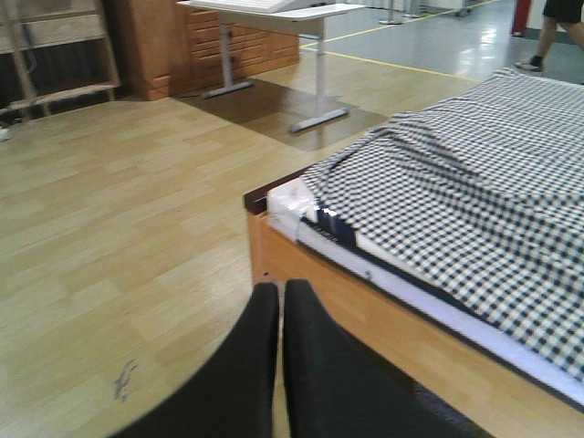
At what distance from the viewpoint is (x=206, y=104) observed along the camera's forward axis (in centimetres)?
329.9

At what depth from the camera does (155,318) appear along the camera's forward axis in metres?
1.429

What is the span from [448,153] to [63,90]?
2944 mm

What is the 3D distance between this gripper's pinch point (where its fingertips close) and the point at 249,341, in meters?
0.036

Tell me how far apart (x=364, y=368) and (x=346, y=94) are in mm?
3472

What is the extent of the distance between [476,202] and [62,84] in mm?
3250

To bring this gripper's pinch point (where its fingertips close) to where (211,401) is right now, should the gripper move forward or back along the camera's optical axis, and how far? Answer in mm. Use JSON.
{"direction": "back", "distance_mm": 55}

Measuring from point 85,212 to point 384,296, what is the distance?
156.6cm

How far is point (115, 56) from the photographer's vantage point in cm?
342.6

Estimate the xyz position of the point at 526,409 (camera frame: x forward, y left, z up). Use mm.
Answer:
(742, -393, -340)

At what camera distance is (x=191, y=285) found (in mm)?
1561

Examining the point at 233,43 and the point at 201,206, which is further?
the point at 233,43

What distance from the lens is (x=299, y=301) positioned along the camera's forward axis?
10.2 centimetres

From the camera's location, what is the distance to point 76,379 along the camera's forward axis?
124.2 cm

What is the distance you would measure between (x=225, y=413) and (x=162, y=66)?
3547 mm

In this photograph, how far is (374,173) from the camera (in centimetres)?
114.6

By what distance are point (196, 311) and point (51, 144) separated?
1.831 m

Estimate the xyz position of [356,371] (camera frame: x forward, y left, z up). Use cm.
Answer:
(7.6, -1.2, -2.9)

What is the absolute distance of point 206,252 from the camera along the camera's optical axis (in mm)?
1720

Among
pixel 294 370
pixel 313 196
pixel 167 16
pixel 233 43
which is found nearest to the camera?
pixel 294 370

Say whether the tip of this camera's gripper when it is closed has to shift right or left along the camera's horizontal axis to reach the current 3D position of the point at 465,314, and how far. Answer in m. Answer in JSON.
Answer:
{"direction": "right", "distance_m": 0.305}

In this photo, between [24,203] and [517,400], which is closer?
[517,400]

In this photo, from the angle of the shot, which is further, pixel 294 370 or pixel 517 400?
pixel 517 400

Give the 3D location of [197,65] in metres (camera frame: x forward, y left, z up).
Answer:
(3.511, 0.676, 1.056)

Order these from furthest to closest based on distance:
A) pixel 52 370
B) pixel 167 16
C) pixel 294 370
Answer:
pixel 167 16 → pixel 52 370 → pixel 294 370

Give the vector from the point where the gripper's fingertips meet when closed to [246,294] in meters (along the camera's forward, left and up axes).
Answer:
(1.387, 0.126, -0.283)

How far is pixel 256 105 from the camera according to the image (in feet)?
10.640
